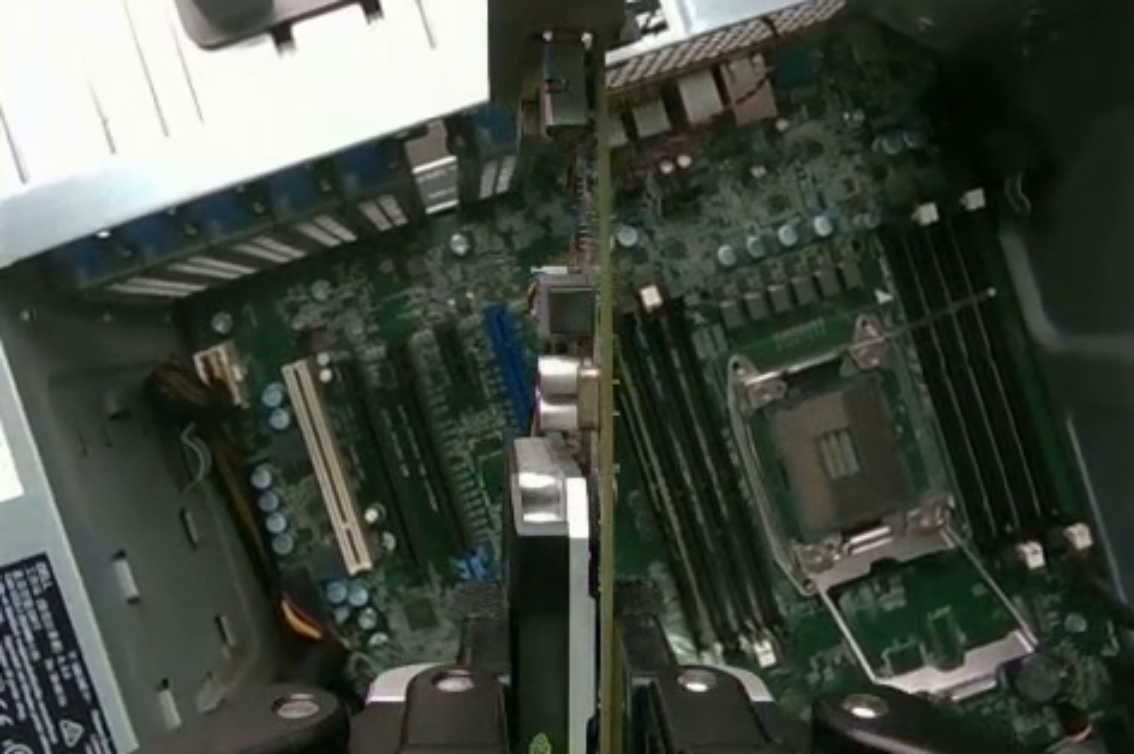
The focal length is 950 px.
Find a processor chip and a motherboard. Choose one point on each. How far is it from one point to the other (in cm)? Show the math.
Processor chip: pixel (837, 443), depth ~ 38.7 cm
Motherboard: pixel (854, 512), depth ~ 38.6 cm
Gap in the image plane ~ 2.9 cm
Depth gap = 38.7 - 38.6 = 0.1 cm
Total distance = sqrt(gap in the image plane**2 + depth gap**2) = sqrt(2.9**2 + 0.1**2) = 2.9 cm
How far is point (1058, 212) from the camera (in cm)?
35.5
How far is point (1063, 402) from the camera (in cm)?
38.4
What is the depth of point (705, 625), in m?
0.384
